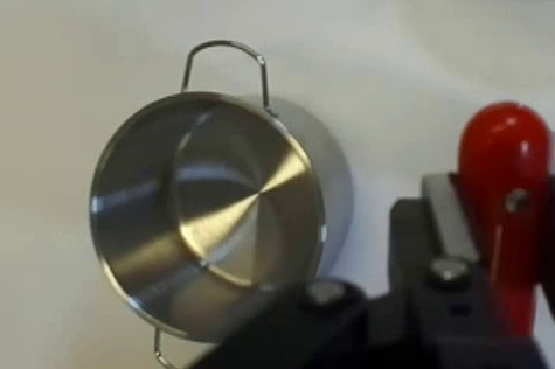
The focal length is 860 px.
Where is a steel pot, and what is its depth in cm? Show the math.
Location: (220, 206)
Endpoints: (101, 263), (318, 121)
Size in the image = sqrt((318 - 101)**2 + (263 - 121)**2) = 259 px
Physical size ~ 10.8 cm
Depth = focal length * physical size / size in the image = 860 * 10.8 / 259 = 35.9 cm
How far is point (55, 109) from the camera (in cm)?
42.4
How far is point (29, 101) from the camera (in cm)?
42.7
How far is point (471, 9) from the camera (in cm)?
36.8
